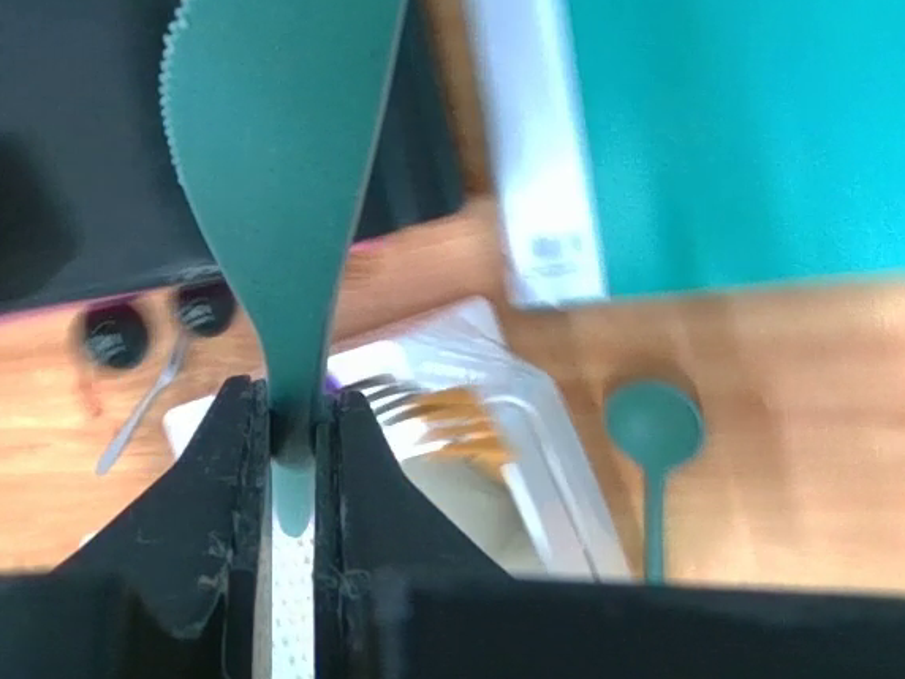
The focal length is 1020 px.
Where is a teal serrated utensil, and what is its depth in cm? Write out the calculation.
Position in the image: (280, 38)
Endpoints: (167, 137), (368, 174)
Size in the image = sqrt((368 - 167)**2 + (174 - 137)**2) = 204 px
True size ~ 2.0 cm
Depth = focal length * true size / size in the image = 1020 * 2.0 / 204 = 10.0 cm
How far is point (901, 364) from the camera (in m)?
0.388
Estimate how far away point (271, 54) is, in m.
0.097
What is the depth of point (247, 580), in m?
0.079
